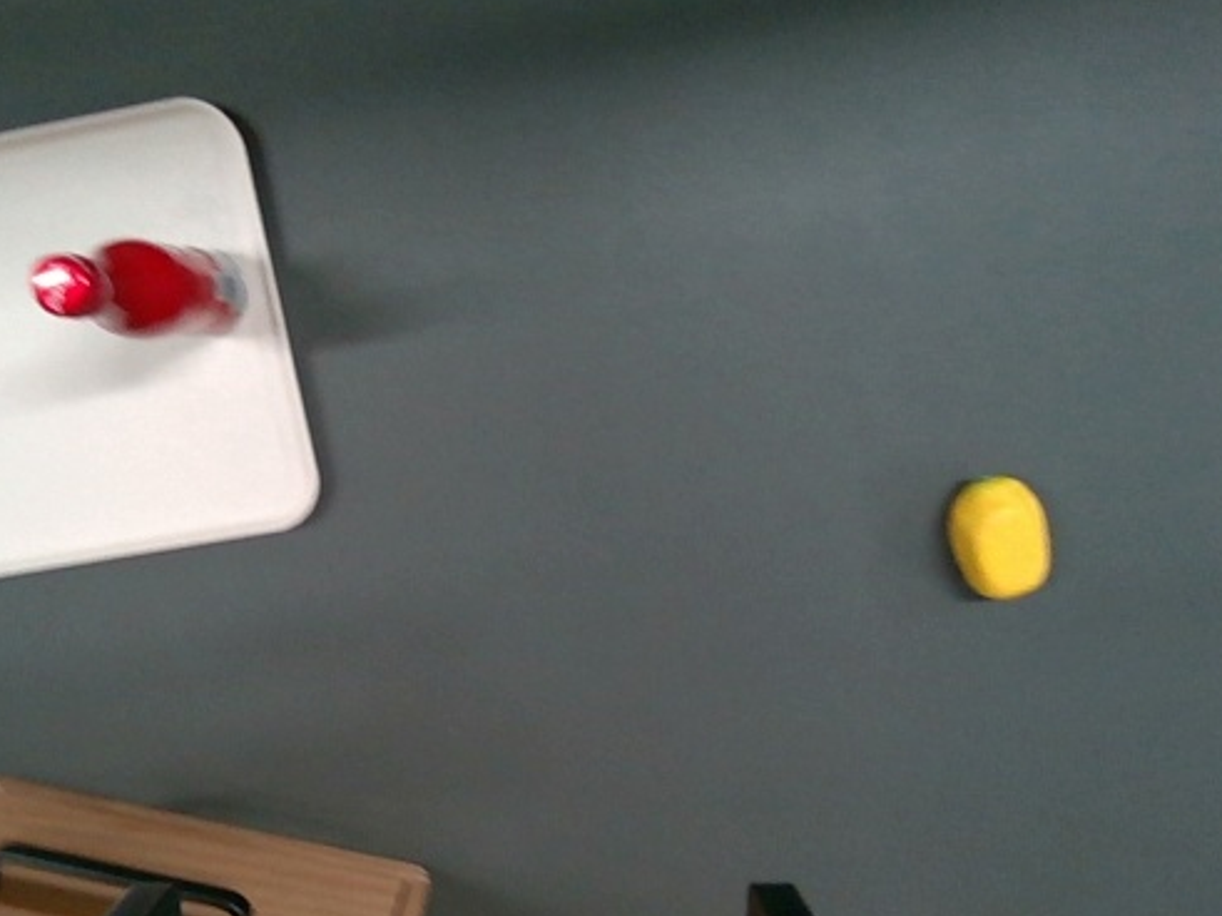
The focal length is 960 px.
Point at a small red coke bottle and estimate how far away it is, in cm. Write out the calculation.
Position in the image: (140, 287)
Endpoints: (136, 240), (136, 334)
Size in the image = 334 - 240 = 94 px
Actual size ≈ 4.5 cm
Distance = focal length * actual size / size in the image = 960 * 4.5 / 94 = 46.0 cm
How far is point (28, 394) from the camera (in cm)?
61.8
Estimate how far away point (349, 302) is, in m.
0.597
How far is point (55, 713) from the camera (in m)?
0.675
